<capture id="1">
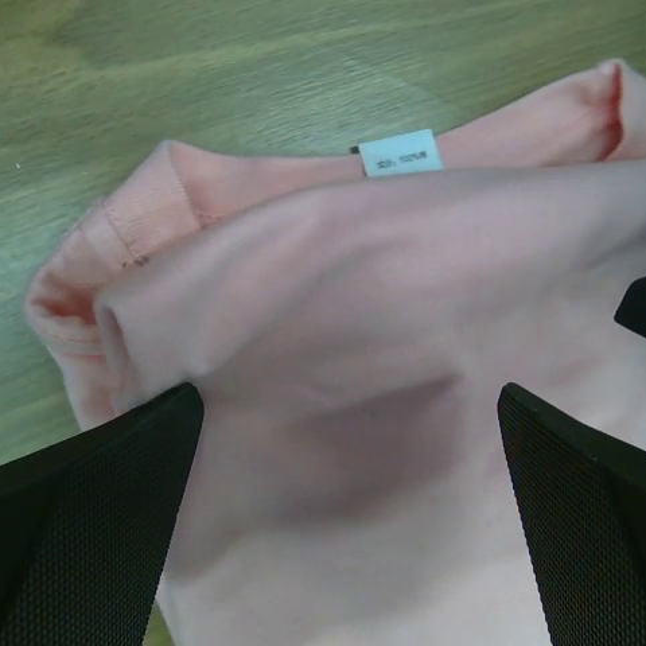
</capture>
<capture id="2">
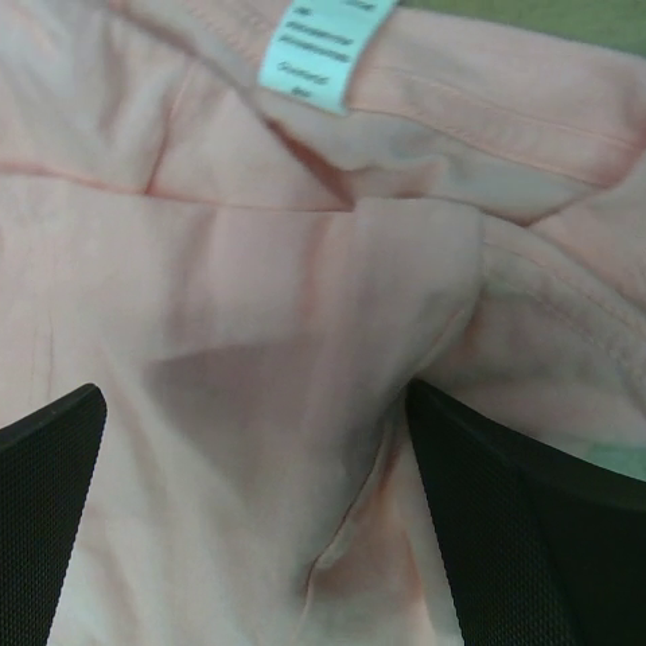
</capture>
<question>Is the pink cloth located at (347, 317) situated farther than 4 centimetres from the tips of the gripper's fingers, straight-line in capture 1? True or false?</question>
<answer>false</answer>
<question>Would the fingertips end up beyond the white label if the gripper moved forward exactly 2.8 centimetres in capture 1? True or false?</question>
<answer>false</answer>
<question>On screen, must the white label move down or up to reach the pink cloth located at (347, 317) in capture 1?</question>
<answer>down</answer>
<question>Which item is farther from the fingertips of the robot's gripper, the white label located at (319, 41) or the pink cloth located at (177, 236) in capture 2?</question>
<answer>the white label</answer>
